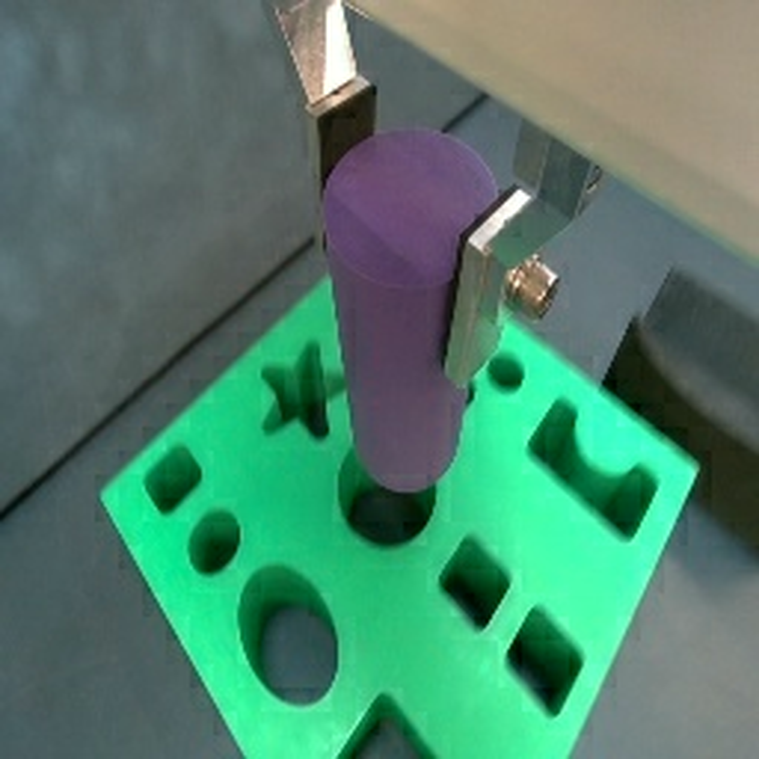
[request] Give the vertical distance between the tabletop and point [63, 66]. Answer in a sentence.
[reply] Its height is 0.127 m.
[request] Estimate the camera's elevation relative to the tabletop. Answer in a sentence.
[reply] It's 0.266 m up.
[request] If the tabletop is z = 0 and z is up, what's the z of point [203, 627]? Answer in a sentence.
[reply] Its height is 0.048 m.
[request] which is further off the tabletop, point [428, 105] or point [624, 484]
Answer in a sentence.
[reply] Point [624, 484] is higher.
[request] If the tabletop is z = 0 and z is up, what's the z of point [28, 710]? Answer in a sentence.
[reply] It's 0.000 m up.
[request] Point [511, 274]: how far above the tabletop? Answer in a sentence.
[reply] Its height is 0.192 m.
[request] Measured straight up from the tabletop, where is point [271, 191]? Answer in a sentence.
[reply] Its height is 0.039 m.
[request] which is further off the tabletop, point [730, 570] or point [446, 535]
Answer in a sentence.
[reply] It's point [446, 535].
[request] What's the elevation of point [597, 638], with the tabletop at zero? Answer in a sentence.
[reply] Its height is 0.049 m.
